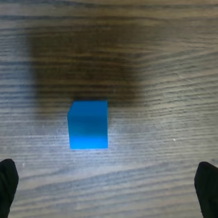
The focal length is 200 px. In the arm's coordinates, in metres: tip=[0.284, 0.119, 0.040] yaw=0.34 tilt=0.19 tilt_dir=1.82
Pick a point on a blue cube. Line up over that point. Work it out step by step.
Blue cube: pixel (88, 123)
Going straight down, the gripper lands at: (105, 142)
Error right in the picture ≈ -0.011 m
Error up in the picture ≈ 0.013 m
Picture right, in the arm's axes = (cos(yaw), sin(yaw)) = (cos(0.34), sin(0.34)) = (0.943, 0.333)
Picture up, in the arm's axes = (-sin(yaw), cos(yaw)) = (-0.333, 0.943)
Move = error right * picture right + error up * picture up = -0.011 * (0.943, 0.333) + 0.013 * (-0.333, 0.943) = (-0.015, 0.009) m
New position = tip + move = (0.284, 0.119) + (-0.015, 0.009) = (0.269, 0.128) m
Length of the move = sqrt((-0.015)^2 + 0.009^2) = 0.017 m
Lined up already (within 0.02 m)? 0.017 < 0.02, so yes
